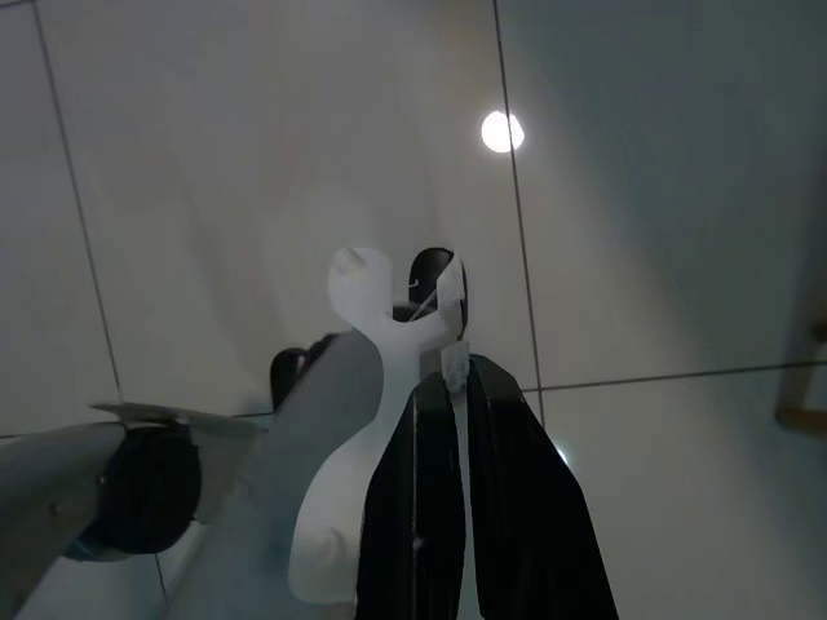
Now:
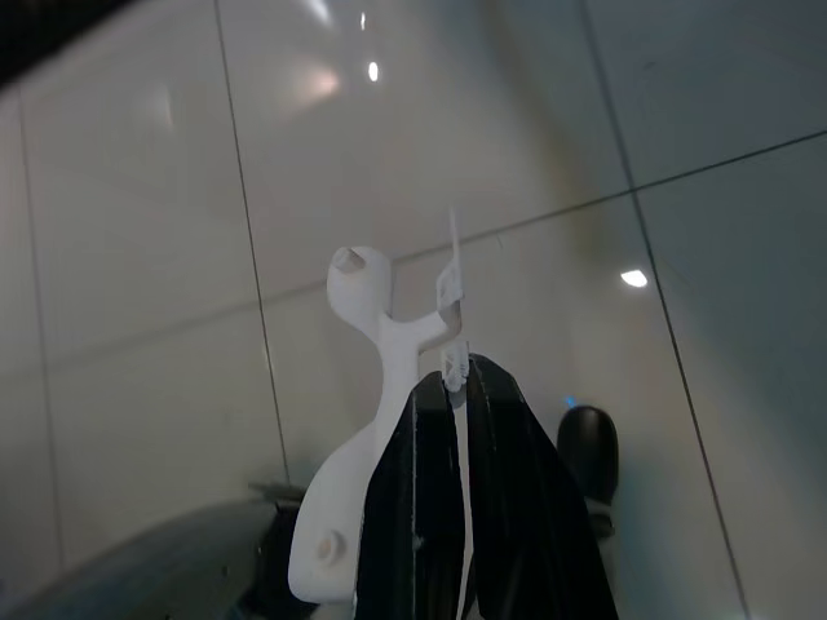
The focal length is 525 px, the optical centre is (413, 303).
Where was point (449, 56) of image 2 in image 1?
out of view
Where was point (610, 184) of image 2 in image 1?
out of view
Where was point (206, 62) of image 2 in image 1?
out of view
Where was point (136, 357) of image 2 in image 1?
out of view
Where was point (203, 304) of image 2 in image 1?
out of view
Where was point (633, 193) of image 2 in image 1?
out of view
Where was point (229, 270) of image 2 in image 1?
out of view
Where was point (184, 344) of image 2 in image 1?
out of view
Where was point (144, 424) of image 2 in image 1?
out of view
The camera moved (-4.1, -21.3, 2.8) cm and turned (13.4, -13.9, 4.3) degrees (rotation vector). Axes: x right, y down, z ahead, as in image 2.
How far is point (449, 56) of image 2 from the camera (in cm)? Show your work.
Same point in image 1: out of view, so can't triangulate
Depth by eye ≈ 83.3 cm
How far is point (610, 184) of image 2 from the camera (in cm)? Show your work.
Same point in image 1: out of view, so can't triangulate
Depth by eye ≈ 63.7 cm
